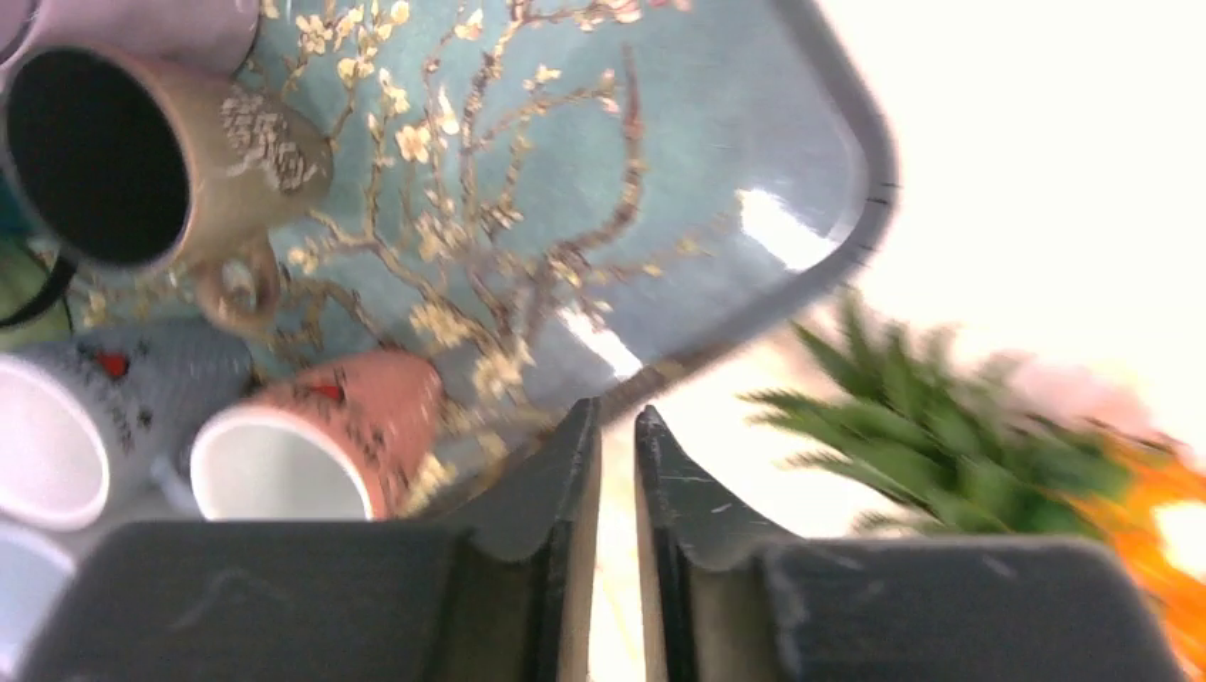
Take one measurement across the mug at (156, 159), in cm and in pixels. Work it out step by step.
Physical size ≈ 6.7 cm
Opposite edges: (110, 267), (194, 71)
Apparent size = √((194 - 110)² + (267 - 71)²) = 213 px
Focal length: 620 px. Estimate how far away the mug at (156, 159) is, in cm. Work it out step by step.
Distance from the camera = focal length · physical size / apparent size = 620 · 6.7 / 213 = 19.5 cm
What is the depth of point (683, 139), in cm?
23.4
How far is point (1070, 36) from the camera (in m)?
0.21
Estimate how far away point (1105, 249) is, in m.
0.22
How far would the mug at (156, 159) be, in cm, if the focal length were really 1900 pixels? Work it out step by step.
Distance from the camera = focal length · physical size / apparent size = 1900 · 6.7 / 213 = 59.8 cm
